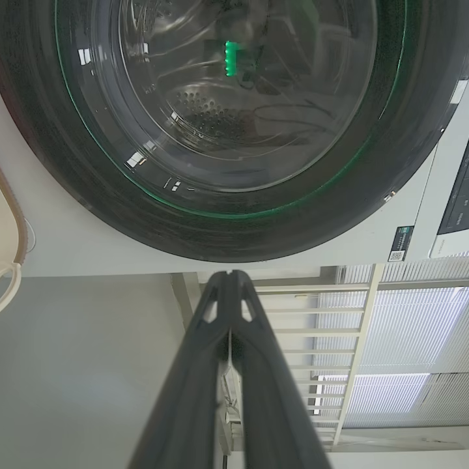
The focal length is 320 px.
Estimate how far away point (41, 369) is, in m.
0.70
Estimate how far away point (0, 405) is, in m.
0.58
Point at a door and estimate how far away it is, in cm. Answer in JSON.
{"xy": [72, 156], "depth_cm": 37.9}
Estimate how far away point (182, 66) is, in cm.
39.5
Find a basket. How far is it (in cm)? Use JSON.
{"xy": [1, 208], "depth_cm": 45.7}
